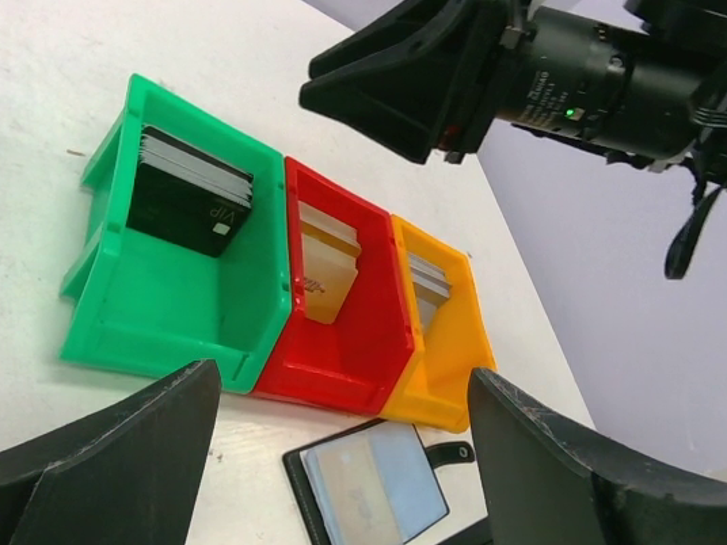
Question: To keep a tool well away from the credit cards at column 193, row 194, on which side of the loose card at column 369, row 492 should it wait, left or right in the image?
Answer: right

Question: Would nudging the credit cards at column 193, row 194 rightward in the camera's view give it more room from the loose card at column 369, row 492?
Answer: no

